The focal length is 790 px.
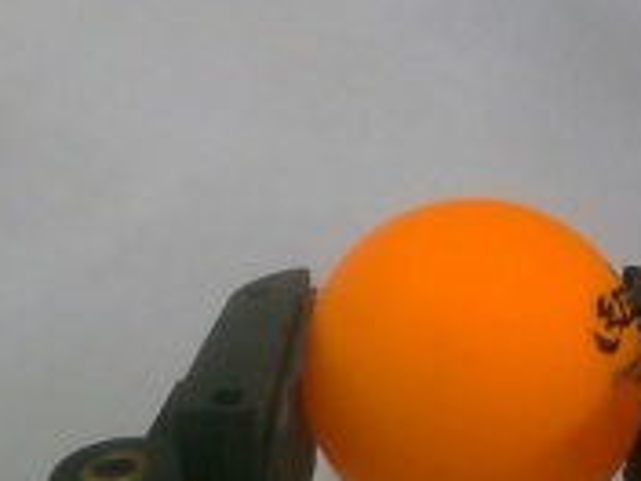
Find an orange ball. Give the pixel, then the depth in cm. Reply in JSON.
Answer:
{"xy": [475, 373], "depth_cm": 6.6}

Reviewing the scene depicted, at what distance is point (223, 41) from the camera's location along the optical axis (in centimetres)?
23.1

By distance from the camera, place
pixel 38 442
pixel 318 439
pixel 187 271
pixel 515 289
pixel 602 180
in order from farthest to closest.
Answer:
pixel 602 180 → pixel 187 271 → pixel 38 442 → pixel 318 439 → pixel 515 289

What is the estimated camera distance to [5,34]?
21.6cm

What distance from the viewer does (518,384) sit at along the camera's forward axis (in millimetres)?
66

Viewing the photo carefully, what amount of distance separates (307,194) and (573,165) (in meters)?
0.085

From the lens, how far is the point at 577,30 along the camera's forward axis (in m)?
0.274

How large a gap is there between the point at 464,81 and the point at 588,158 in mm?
45

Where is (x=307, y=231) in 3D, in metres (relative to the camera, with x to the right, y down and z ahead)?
(-0.003, -0.002, 0.199)

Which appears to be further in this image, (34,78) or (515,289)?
(34,78)

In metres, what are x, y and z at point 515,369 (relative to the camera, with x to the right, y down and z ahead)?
(0.017, 0.011, 0.066)

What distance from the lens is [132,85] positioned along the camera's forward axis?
0.705 feet

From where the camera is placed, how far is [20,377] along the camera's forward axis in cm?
16.3

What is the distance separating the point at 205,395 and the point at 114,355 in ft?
0.333

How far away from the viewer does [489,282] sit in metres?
0.069

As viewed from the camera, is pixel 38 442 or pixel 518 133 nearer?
pixel 38 442

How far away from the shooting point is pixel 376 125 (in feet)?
0.741

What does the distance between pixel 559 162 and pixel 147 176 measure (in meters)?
0.119
